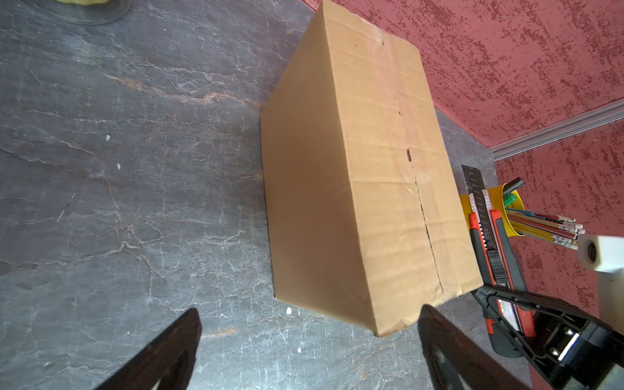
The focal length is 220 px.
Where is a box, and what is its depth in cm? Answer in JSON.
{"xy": [371, 247], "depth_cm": 13.9}
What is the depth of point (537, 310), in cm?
21.3
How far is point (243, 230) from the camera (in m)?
0.26
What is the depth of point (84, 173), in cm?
20.3
